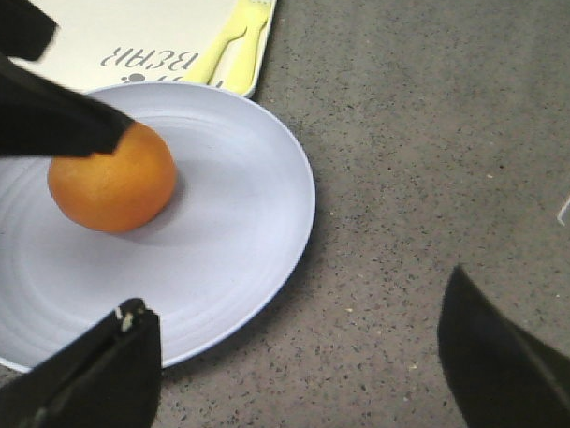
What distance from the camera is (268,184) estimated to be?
0.319 metres

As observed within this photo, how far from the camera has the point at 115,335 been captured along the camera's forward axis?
0.094m

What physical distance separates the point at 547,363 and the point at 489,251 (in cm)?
23.4

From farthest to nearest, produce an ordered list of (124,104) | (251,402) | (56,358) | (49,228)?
(124,104)
(49,228)
(251,402)
(56,358)

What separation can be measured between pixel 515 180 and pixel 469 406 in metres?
0.272

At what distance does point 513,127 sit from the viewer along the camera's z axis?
1.202ft

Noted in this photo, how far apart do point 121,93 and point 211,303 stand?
18.3 cm

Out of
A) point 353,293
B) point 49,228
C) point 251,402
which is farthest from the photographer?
point 49,228

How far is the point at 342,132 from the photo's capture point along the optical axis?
36.4 cm

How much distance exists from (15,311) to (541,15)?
1.736ft

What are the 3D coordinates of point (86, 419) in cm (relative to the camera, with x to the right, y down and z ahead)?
(-3.4, 3.5, 8.2)

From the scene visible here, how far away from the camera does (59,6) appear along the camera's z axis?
472 millimetres

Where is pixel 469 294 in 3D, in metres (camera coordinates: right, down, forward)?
(0.043, 0.019, 0.107)

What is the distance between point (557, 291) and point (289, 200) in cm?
17.1

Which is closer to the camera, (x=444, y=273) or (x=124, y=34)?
(x=444, y=273)

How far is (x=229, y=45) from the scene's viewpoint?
42.9 centimetres

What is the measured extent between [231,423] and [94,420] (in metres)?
0.167

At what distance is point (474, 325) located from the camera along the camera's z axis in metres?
0.096

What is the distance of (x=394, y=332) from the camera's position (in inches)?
10.40

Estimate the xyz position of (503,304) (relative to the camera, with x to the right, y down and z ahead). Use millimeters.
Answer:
(128, 53, 274)

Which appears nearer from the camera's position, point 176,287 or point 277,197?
point 176,287

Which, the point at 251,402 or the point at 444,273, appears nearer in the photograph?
the point at 251,402

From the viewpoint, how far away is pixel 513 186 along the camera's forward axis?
0.329m
